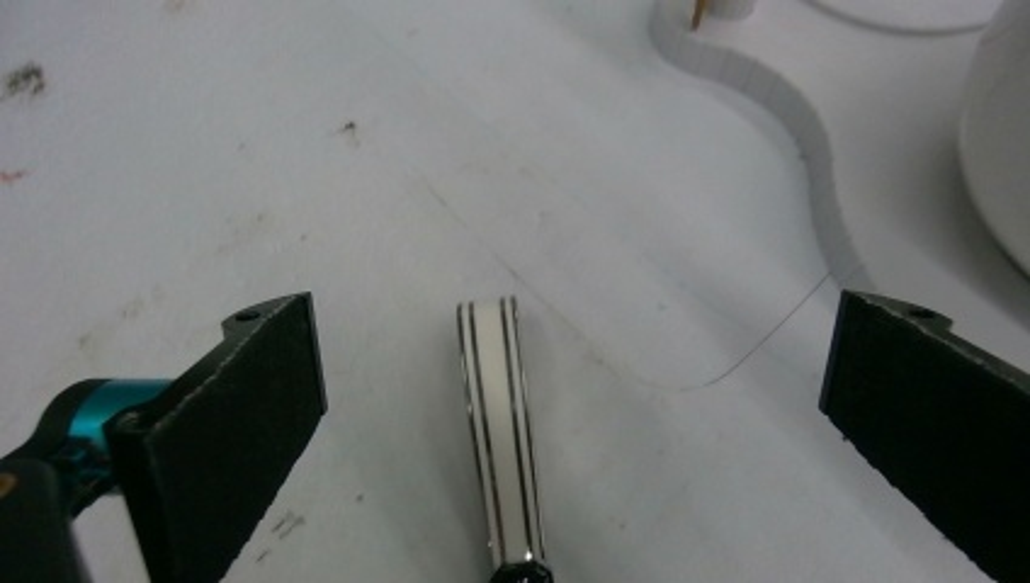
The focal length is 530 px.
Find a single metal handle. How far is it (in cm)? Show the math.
Location: (499, 411)
Edge pixels: (474, 446), (529, 439)
Size in pixels = √((529 − 474)² + (446 − 439)²) = 55 px
Actual size ≈ 1.5 cm
Depth = focal length × actual size / size in pixels = 530 × 1.5 / 55 = 14.5 cm
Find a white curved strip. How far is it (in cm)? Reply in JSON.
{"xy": [778, 110], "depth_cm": 19.8}
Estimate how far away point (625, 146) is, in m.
0.198
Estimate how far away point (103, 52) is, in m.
0.240
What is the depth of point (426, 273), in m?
0.180
